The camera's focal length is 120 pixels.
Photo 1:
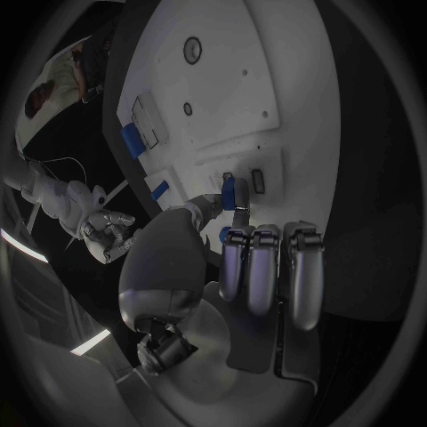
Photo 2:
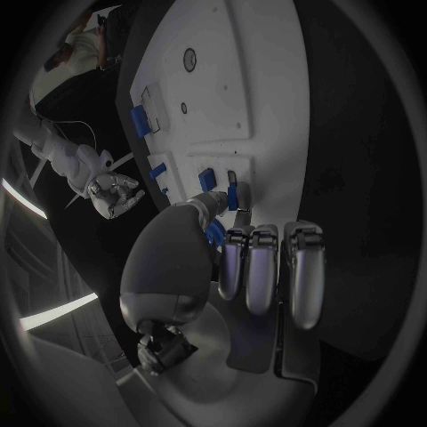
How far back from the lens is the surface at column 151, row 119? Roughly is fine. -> The surface at column 151, row 119 sits 19 cm from the camera.
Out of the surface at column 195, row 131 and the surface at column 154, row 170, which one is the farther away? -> Between the surface at column 195, row 131 and the surface at column 154, row 170, the object deeper in the scene is the surface at column 154, row 170.
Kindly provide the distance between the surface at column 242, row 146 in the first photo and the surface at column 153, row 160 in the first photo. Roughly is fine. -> From the surface at column 242, row 146 in the first photo to the surface at column 153, row 160 in the first photo it is 22 cm.
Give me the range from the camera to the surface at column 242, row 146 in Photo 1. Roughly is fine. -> The scene depth at the surface at column 242, row 146 in Photo 1 is 12 cm.
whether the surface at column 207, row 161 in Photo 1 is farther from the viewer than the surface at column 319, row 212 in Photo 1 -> Yes
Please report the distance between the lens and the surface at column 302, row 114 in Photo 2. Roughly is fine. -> The surface at column 302, row 114 in Photo 2 lies at roughly 6 cm from the camera.
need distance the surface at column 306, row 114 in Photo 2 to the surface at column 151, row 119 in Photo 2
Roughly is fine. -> The distance of the surface at column 306, row 114 in Photo 2 from the surface at column 151, row 119 in Photo 2 is about 24 cm.
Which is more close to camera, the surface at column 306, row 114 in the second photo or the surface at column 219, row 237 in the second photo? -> Of the surface at column 219, row 237 in the second photo and the surface at column 306, row 114 in the second photo, the one nearer the lens is the surface at column 306, row 114 in the second photo.
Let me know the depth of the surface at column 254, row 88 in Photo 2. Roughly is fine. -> The surface at column 254, row 88 in Photo 2 appears at a camera distance of 8 cm.
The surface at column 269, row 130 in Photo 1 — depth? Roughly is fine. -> Looking through the camera, the surface at column 269, row 130 in Photo 1 is about 9 cm away.
